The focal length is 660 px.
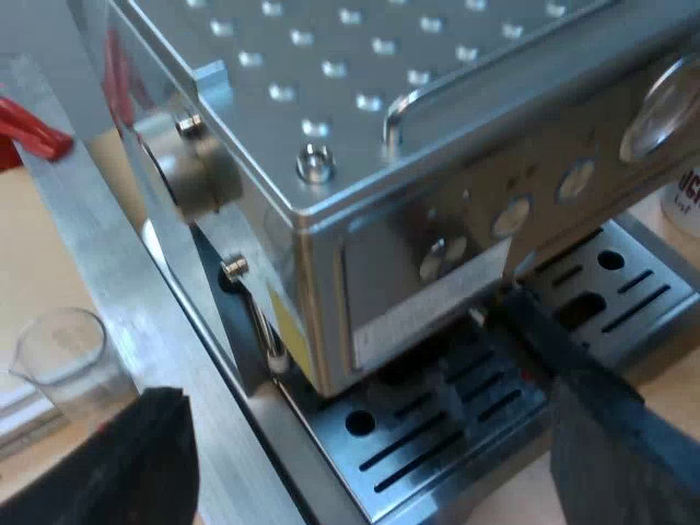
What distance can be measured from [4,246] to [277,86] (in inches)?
18.81

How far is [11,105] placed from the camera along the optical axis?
55.0cm

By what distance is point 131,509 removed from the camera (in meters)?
0.090

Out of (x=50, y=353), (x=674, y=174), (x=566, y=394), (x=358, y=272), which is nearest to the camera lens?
(x=566, y=394)

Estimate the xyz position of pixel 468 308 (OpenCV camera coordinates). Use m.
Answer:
(0.044, 0.012, 0.263)

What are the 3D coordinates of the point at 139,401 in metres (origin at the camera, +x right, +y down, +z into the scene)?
(-0.035, 0.020, 0.106)

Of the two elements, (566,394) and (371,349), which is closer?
(566,394)

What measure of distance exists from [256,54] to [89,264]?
35.2 centimetres

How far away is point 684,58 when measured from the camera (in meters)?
0.218

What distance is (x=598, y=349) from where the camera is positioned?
0.441 metres

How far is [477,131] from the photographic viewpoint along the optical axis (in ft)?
0.593

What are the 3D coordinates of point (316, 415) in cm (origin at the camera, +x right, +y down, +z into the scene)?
(-2.7, 8.6, 42.2)

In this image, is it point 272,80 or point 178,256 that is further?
point 178,256

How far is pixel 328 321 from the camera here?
0.205 meters

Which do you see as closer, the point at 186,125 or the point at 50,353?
the point at 186,125

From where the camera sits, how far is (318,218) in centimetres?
16.8

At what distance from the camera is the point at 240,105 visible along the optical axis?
0.611 ft

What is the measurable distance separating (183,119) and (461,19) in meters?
0.093

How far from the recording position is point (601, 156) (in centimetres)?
23.6

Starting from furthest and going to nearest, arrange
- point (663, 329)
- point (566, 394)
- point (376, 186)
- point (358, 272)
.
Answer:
point (663, 329) > point (358, 272) > point (376, 186) > point (566, 394)

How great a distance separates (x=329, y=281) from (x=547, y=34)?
0.317 feet

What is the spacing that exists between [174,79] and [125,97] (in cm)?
9.9

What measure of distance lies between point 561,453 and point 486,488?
1.040 feet
